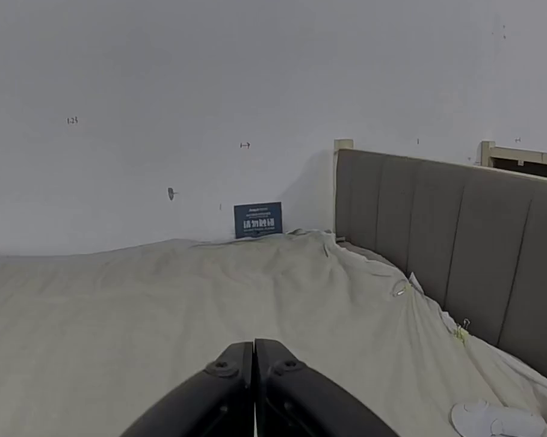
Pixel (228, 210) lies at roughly 123.6 cm from the camera.
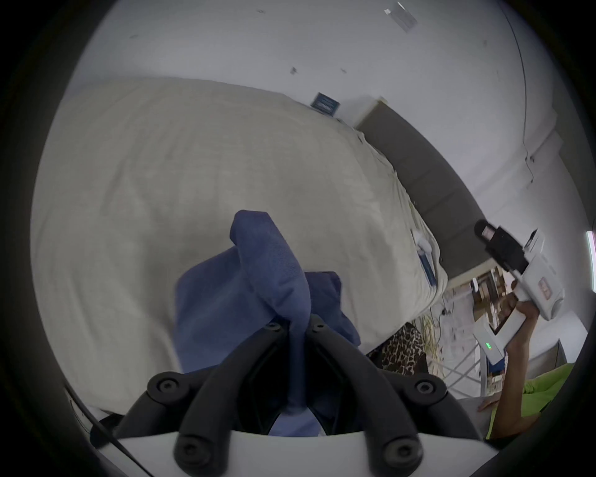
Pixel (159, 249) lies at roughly 19.9 cm from the camera.
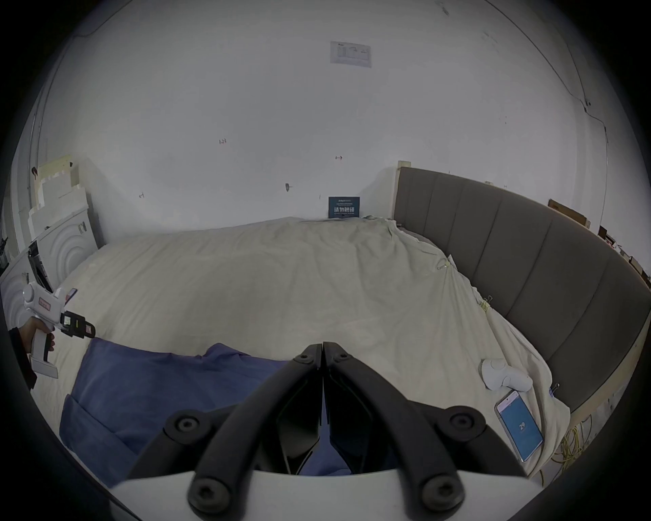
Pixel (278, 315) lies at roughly 40.4 cm from the camera.
